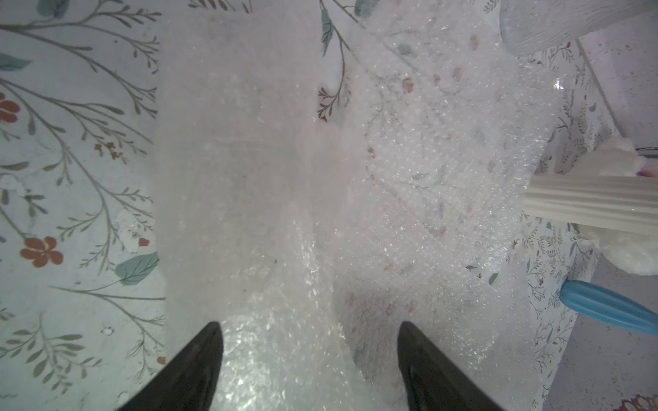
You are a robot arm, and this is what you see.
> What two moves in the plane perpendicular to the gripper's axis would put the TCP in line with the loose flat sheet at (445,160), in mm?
right by 146 millimetres; up by 14 millimetres
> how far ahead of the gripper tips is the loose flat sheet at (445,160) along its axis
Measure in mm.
~183 millimetres
